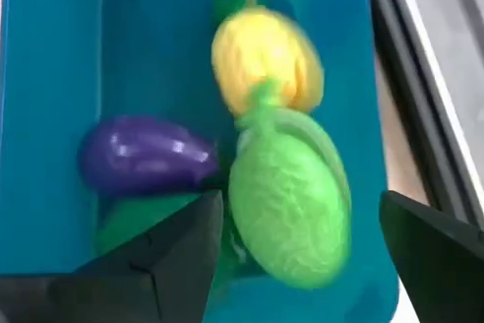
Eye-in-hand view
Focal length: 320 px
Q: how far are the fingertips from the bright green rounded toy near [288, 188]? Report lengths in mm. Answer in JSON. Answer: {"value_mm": 9}
